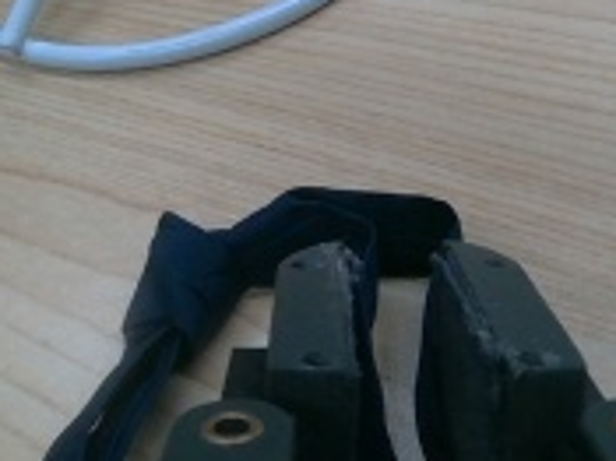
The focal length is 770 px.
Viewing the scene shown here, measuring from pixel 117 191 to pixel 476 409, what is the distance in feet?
0.33

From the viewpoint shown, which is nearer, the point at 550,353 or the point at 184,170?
the point at 550,353

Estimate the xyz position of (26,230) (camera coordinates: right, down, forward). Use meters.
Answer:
(-0.056, 0.000, 0.156)

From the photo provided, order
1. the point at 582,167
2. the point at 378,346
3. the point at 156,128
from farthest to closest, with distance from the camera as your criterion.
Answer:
the point at 156,128 → the point at 582,167 → the point at 378,346

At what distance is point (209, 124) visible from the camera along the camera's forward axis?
0.16 m

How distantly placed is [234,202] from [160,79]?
0.136 ft

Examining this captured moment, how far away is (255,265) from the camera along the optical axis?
12.9cm

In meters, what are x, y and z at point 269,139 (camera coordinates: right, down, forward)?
(-0.008, -0.018, 0.157)

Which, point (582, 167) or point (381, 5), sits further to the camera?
point (381, 5)

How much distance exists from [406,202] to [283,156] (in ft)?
0.13

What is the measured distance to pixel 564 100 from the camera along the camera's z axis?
0.15 m

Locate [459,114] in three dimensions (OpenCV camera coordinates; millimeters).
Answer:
(30, -23, 152)

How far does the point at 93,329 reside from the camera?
0.14m

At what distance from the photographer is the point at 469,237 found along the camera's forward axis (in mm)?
128

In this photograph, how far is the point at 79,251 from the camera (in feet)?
0.49

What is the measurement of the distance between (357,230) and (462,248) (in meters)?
0.03

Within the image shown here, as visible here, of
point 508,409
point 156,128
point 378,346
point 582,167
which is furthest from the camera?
point 156,128

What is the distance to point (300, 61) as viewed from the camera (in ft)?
0.55

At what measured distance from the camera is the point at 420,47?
0.16m

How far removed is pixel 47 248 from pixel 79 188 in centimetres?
1.5

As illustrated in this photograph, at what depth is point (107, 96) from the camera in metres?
0.17

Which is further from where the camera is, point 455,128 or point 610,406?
point 455,128

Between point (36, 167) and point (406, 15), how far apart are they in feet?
0.28
